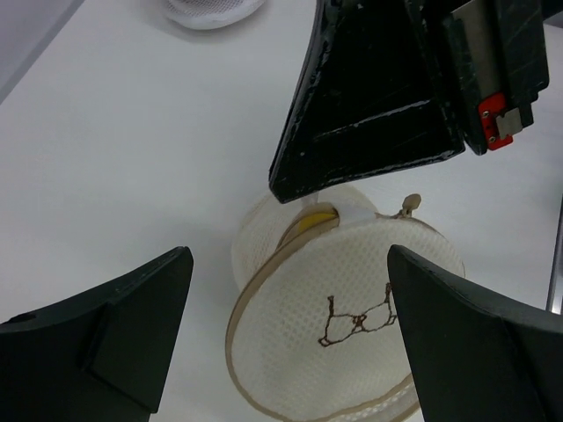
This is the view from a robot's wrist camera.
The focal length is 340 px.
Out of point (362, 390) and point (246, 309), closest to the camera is point (246, 309).
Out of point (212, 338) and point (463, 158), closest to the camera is point (212, 338).
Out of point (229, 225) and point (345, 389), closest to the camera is point (345, 389).
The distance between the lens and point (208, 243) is 383 mm.
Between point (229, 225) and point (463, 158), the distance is 295 mm.
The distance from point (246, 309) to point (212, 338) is 189 mm.
